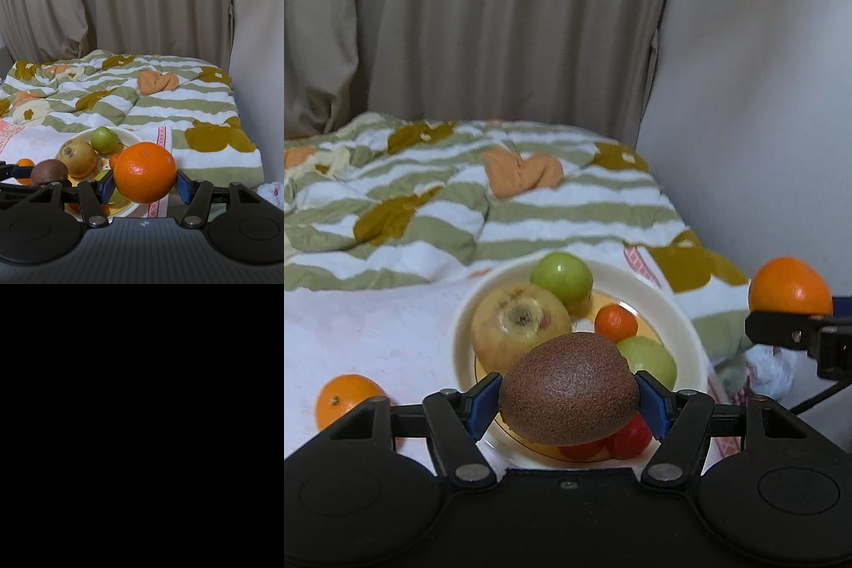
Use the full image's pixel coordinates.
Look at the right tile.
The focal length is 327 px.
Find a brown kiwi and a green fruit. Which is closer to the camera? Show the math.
Brown kiwi: pixel (568, 389), depth ≈ 12.6 cm
Green fruit: pixel (562, 275), depth ≈ 25.8 cm
Compare the depths: 12.6 < 25.8
Closer: brown kiwi
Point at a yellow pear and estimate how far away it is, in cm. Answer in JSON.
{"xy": [521, 326], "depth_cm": 20.8}
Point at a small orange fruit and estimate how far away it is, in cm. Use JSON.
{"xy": [615, 322], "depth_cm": 25.9}
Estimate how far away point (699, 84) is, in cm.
78.7
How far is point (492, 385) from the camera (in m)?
0.132
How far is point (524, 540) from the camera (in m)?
0.044
